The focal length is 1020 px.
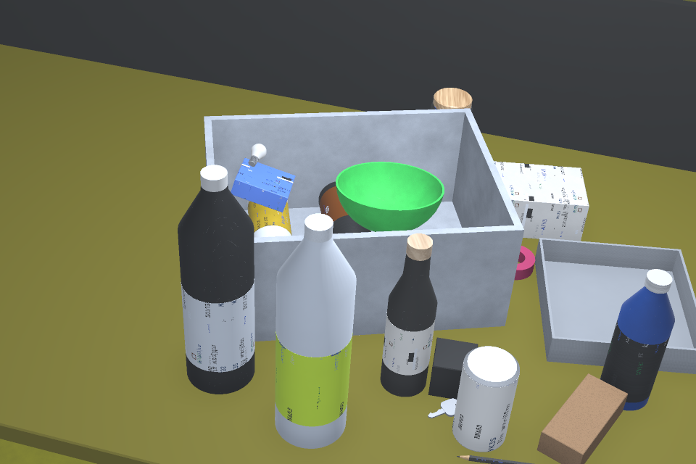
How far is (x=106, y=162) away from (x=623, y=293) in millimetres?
849

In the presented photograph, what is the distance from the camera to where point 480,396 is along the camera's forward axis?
1174mm

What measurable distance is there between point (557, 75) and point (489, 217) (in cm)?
44.2

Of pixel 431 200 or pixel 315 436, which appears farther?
pixel 431 200

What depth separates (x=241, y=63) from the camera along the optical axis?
1.91 m

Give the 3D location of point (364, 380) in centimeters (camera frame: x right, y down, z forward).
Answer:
(2.1, 19.2, 131.9)

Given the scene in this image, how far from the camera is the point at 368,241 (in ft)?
4.22

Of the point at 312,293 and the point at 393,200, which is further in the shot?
the point at 393,200

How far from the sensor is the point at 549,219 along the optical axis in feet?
5.08

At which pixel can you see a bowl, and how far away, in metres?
(388, 193), 1.503 metres

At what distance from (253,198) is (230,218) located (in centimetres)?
30.3

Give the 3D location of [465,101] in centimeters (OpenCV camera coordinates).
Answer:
(18.3, -20.5, 159.1)

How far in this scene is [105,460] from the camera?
121.7 cm

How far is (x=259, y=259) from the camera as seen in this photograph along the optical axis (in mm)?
1279

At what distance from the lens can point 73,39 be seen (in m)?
1.98

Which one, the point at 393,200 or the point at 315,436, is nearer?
the point at 315,436

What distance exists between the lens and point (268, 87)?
192.3 centimetres

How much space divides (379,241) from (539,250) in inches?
12.69

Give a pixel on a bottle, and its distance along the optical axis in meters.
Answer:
(640, 340), 1.228 meters
